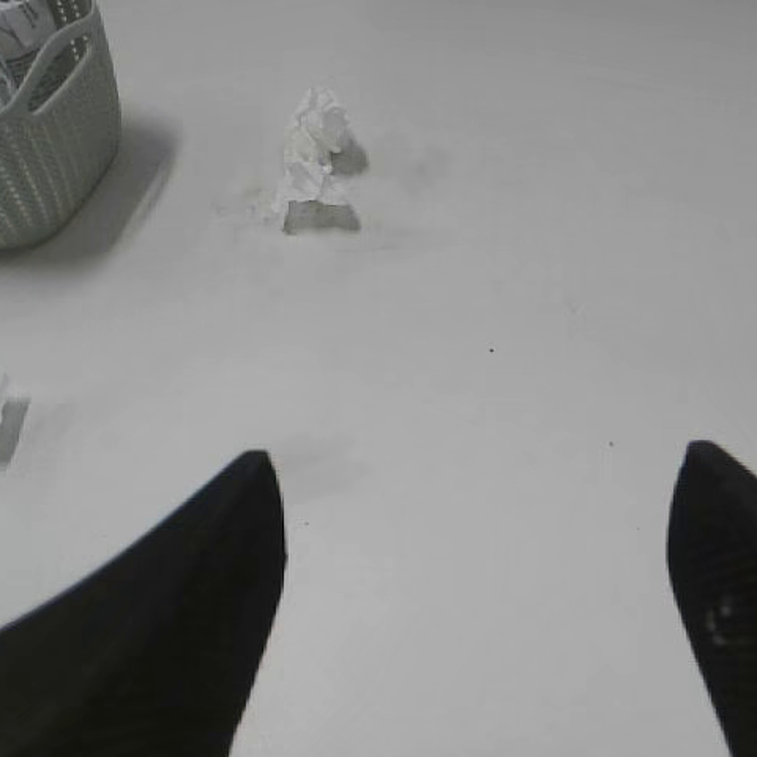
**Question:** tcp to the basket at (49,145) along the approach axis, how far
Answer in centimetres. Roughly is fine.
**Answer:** 32 cm

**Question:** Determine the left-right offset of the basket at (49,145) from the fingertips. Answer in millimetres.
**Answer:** 218 mm to the left

